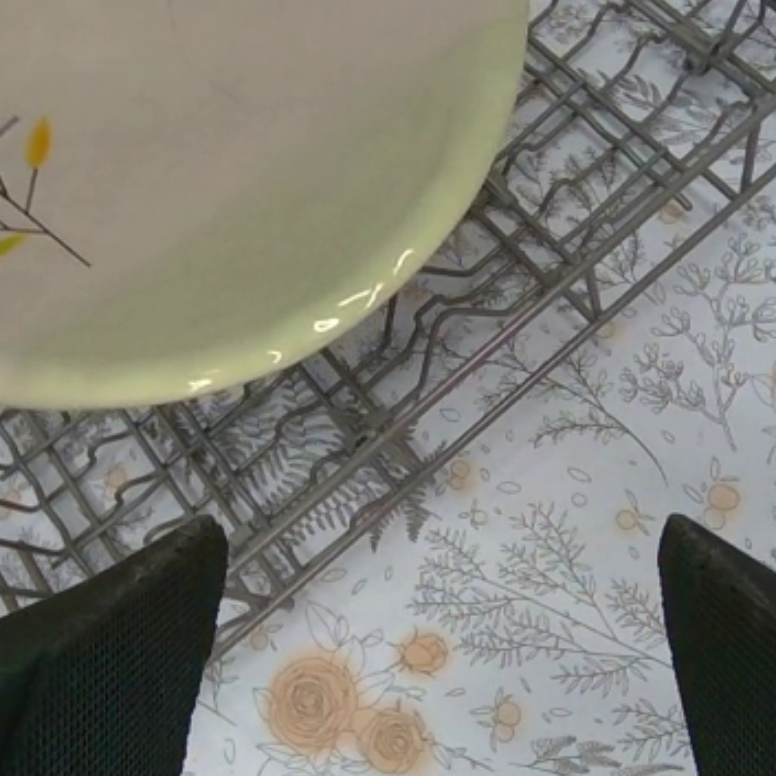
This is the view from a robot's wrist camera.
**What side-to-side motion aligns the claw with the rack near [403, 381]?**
Left 2 cm

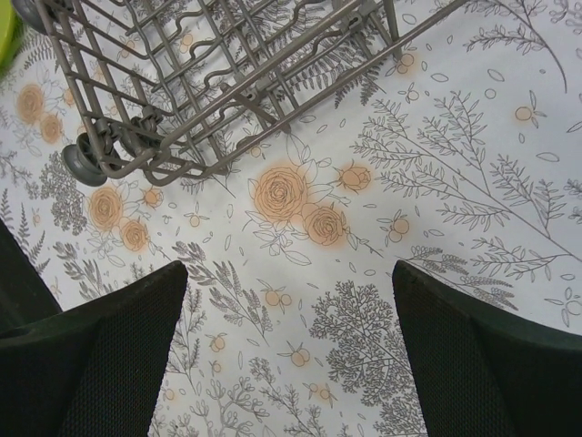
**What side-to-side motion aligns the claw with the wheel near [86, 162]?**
Left 12 cm

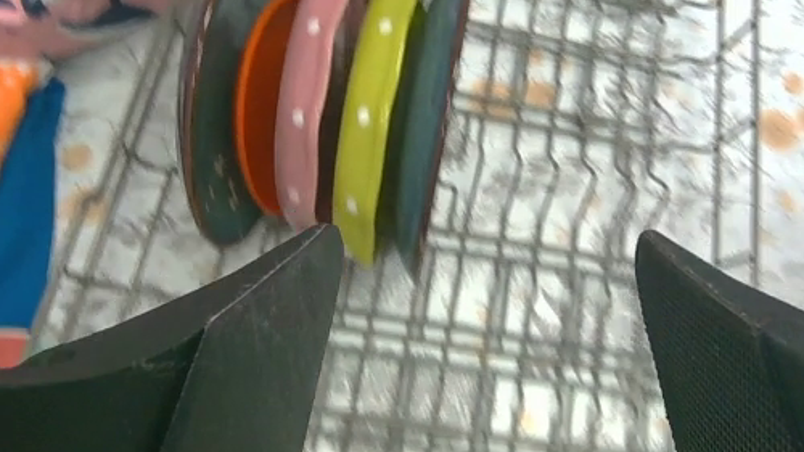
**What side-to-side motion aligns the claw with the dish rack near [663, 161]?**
Right 15 cm

